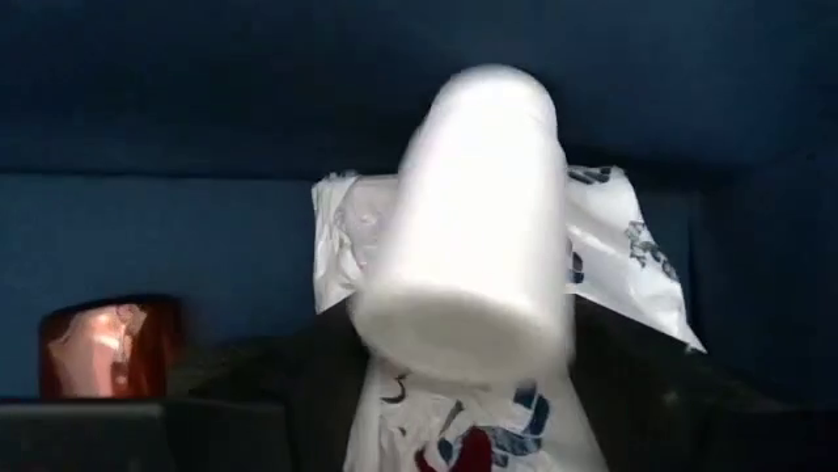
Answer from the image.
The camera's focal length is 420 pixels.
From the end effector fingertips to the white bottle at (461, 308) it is 0.036m.
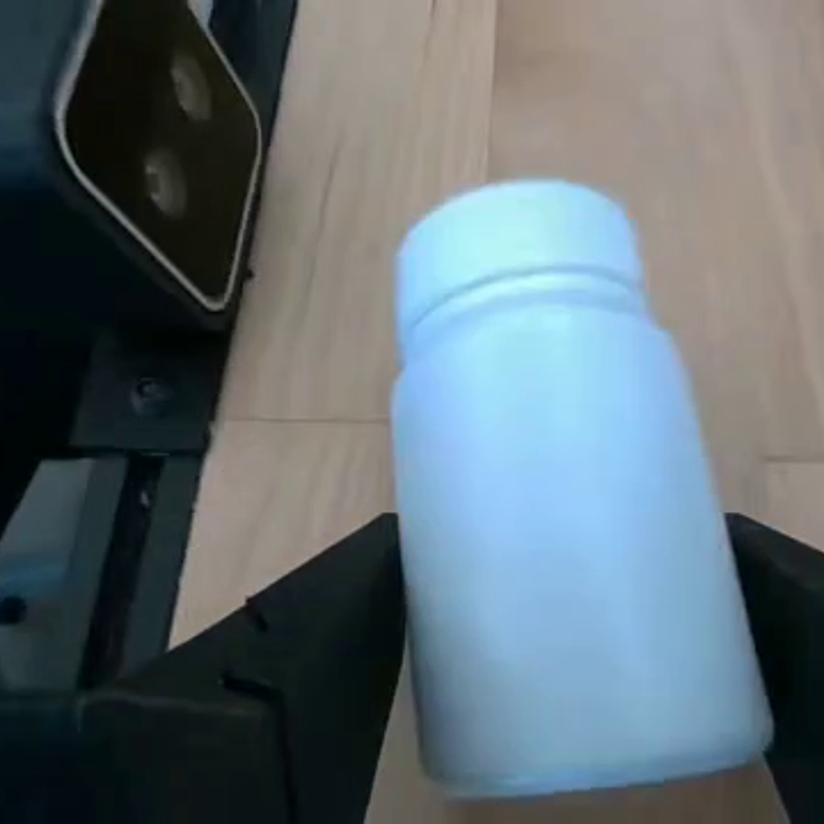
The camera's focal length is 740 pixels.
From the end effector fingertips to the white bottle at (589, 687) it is 0.036m.
